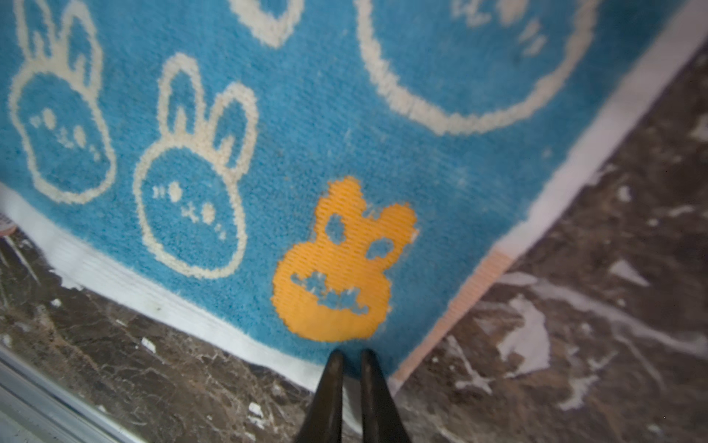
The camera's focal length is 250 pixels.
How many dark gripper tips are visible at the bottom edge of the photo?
There are two dark gripper tips visible at the bottom edge.
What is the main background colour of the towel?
Blue
In this picture, how far from the camera is the orange rabbit near column 336, row 268 (centimeters)?
8.3 centimeters
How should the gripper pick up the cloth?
It should pinch the fabric firmly near a corner and lift it slowly, so that the cloth does not slip or snag.
